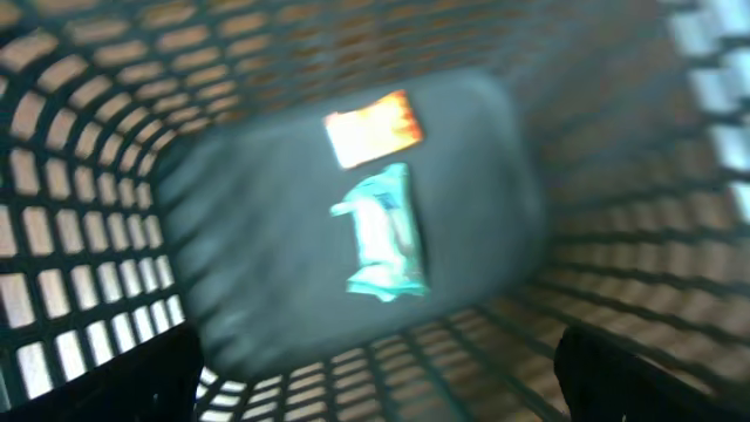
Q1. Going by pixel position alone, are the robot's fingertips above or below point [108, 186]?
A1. Below

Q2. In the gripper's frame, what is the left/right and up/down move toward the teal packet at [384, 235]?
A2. 0.7cm to the right and 11.0cm down

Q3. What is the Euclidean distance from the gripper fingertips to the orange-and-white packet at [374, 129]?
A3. About 30.2cm

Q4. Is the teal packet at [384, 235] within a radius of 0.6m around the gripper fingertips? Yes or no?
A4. Yes

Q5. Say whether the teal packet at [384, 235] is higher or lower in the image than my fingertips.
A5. Higher

